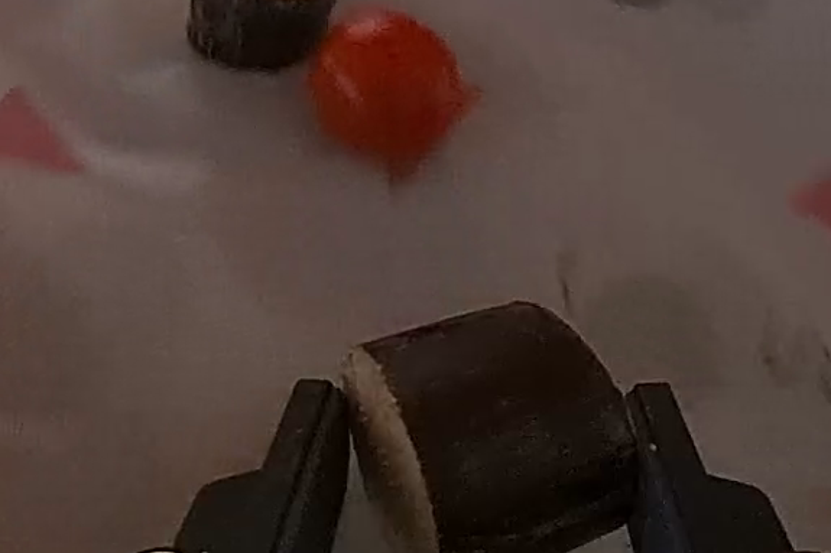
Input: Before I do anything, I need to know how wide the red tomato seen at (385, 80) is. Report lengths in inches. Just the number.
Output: 1.2
